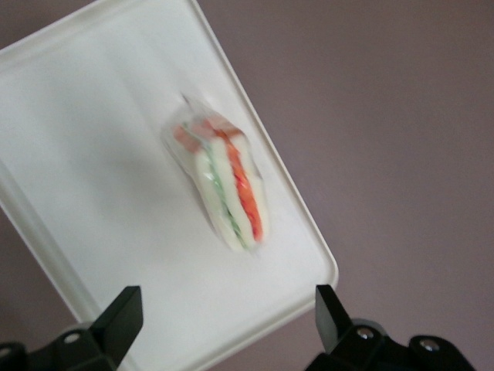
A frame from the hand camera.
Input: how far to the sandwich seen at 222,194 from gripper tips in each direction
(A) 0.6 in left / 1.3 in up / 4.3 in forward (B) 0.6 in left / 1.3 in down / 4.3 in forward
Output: A
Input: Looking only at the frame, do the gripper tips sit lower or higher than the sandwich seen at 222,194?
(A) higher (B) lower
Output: B
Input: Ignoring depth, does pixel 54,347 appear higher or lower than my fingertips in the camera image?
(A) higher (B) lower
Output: B
